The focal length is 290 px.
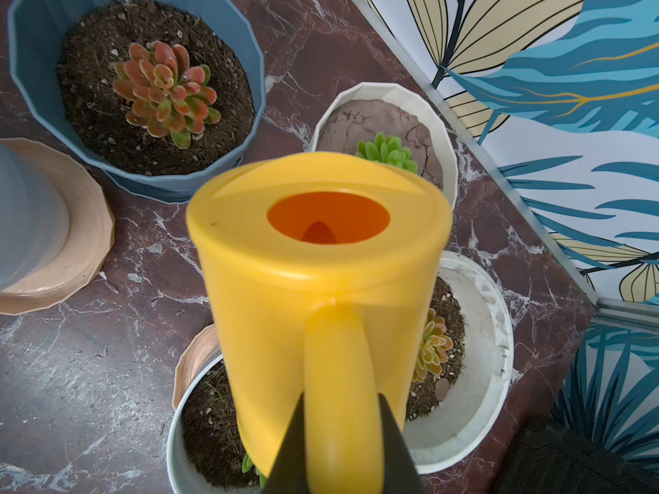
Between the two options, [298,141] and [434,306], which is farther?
[298,141]

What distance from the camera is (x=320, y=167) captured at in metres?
0.120

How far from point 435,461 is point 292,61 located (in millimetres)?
402

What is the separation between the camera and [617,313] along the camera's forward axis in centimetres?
51.4

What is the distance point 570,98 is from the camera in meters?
0.317

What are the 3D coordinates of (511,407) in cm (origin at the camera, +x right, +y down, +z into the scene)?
(29.1, 23.8, 44.6)

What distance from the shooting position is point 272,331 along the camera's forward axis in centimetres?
8.2

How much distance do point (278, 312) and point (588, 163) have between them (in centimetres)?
47.1

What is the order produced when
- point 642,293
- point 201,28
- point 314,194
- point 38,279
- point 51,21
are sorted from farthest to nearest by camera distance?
point 642,293 → point 38,279 → point 201,28 → point 51,21 → point 314,194

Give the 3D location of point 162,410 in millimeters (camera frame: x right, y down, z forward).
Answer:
(-167, 154, 299)

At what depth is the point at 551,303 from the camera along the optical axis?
0.474 metres

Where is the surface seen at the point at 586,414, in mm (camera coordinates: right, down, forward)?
(455, 275, 485)

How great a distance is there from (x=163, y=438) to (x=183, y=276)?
0.255m

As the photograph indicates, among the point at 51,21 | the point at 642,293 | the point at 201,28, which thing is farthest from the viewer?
the point at 642,293

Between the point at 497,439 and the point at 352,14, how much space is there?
1.406ft

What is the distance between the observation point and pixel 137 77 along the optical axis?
0.196 metres

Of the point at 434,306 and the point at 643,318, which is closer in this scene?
the point at 434,306

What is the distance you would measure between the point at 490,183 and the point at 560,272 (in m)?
0.212

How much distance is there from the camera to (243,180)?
11.0 centimetres

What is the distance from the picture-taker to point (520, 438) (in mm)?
73

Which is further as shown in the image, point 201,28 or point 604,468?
point 604,468

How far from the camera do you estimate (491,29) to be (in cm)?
31.5

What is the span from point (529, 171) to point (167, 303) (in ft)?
1.692
